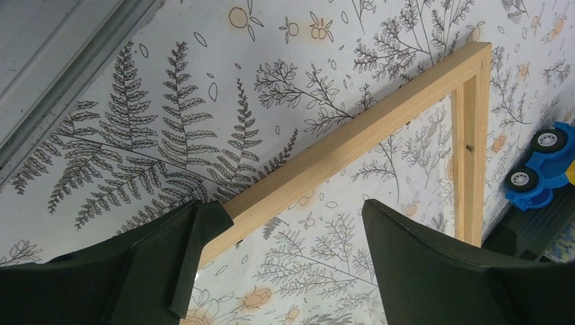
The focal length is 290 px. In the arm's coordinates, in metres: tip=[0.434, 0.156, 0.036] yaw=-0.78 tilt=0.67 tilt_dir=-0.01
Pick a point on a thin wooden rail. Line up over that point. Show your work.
Thin wooden rail: pixel (458, 76)
Spot straight below the gripper: (273, 191)
Gap right in the image ≈ 0.133 m
Gap up in the image ≈ 0.054 m
Image right, in the arm's axes = (cos(yaw), sin(yaw)) = (cos(-0.78), sin(-0.78)) = (0.711, -0.703)
Image up, in the arm's axes = (-sin(yaw), cos(yaw)) = (0.703, 0.711)
Move = gap right · image right + gap up · image up = 0.133 · (0.711, -0.703) + 0.054 · (0.703, 0.711) = (0.133, -0.055) m
Target = tip + move = (0.434, 0.156) + (0.133, -0.055) = (0.567, 0.101) m
Distance to move = √(0.133² + (-0.055)²) = 0.144 m
Already lined up (within 0.02 m)? 0.144 ≥ 0.02, so no
